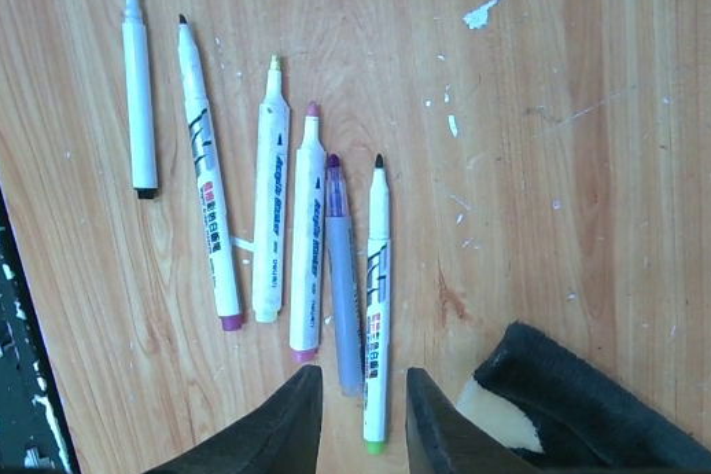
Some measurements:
In which direction and by how much should the end effector translate sideways to align with the black flowered blanket @ 582,411? (Unit: cm) Answer: right: 9 cm
how much further forward from the gripper tips to the black flowered blanket @ 582,411
(Unit: cm) Answer: approximately 3 cm
